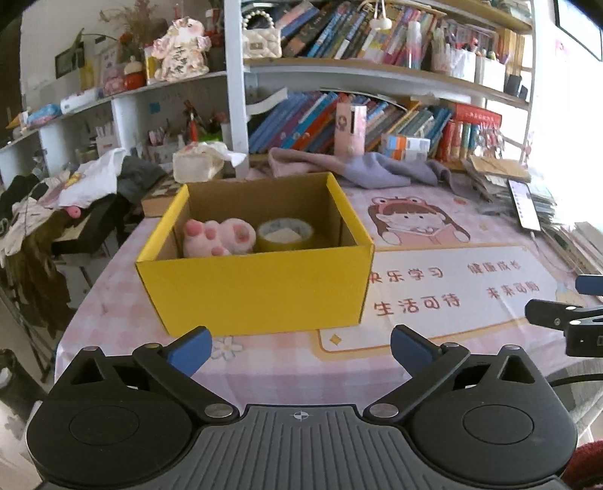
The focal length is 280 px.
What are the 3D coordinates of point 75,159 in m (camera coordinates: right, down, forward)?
(-0.946, -0.420, 0.827)

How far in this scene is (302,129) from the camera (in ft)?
2.486

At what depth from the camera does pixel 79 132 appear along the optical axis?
2.723ft

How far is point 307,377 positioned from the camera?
0.282m

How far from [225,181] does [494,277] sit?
1.563 ft

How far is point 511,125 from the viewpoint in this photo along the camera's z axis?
76.6 centimetres

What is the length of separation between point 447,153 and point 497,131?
225 millimetres

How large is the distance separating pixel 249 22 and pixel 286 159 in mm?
414

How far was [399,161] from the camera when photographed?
2.279ft

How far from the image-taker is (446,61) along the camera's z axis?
0.559m

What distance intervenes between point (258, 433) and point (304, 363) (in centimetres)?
25.2

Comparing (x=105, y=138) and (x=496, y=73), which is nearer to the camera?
(x=496, y=73)

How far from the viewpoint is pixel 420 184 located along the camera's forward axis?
72.4cm

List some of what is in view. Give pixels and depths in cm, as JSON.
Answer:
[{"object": "yellow cardboard box", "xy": [260, 290], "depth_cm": 27.9}, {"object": "pink plush paw", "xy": [216, 238], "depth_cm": 36.9}]

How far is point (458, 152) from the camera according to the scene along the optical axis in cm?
84.1

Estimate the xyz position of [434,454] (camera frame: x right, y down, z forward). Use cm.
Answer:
(2.7, 3.9, 4.2)

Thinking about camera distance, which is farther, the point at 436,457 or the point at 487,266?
the point at 487,266
